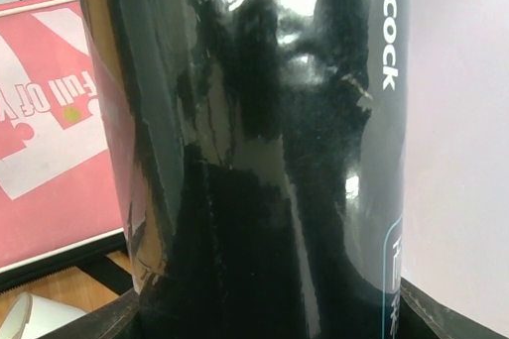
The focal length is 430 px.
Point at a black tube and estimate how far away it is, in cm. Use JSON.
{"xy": [251, 82], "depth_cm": 6.5}
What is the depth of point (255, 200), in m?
0.072
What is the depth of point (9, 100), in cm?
26.5
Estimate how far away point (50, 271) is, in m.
0.270
